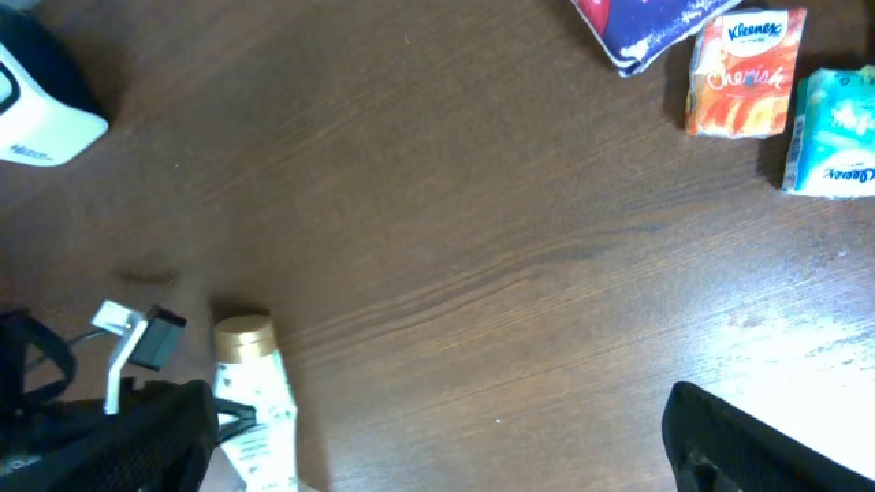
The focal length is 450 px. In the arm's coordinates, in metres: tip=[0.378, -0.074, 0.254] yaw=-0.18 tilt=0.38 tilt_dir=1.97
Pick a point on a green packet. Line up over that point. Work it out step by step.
Green packet: at (830, 156)
Where the gripper would land: (507, 254)
Error right in the picture ≈ 0.202 m
Error up in the picture ≈ 0.072 m
Picture right, in the arm's axes = (cos(yaw), sin(yaw)) = (cos(-0.18), sin(-0.18)) = (0.984, -0.179)
Picture up, in the arm's axes = (-sin(yaw), cos(yaw)) = (0.179, 0.984)
Move = error right · picture right + error up · picture up = 0.202 · (0.984, -0.179) + 0.072 · (0.179, 0.984) = (0.212, 0.035) m
Target = tip + move = (0.378, -0.074) + (0.212, 0.035) = (0.590, -0.039) m
Length of the move = √(0.212² + 0.035²) = 0.215 m
Lined up to begin with (within 0.02 m)? 0.215 ≥ 0.02, so no
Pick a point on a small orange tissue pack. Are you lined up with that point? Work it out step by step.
Small orange tissue pack: at (743, 67)
Where the gripper would land: (507, 254)
Error right in the picture ≈ 0.147 m
Error up in the picture ≈ 0.127 m
Picture right, in the arm's axes = (cos(yaw), sin(yaw)) = (cos(-0.18), sin(-0.18)) = (0.984, -0.179)
Picture up, in the arm's axes = (-sin(yaw), cos(yaw)) = (0.179, 0.984)
Move = error right · picture right + error up · picture up = 0.147 · (0.984, -0.179) + 0.127 · (0.179, 0.984) = (0.167, 0.099) m
Target = tip + move = (0.378, -0.074) + (0.167, 0.099) = (0.545, 0.025) m
Length of the move = √(0.167² + 0.099²) = 0.194 m
Lined up (within 0.02 m)? 0.194 ≥ 0.02, so no
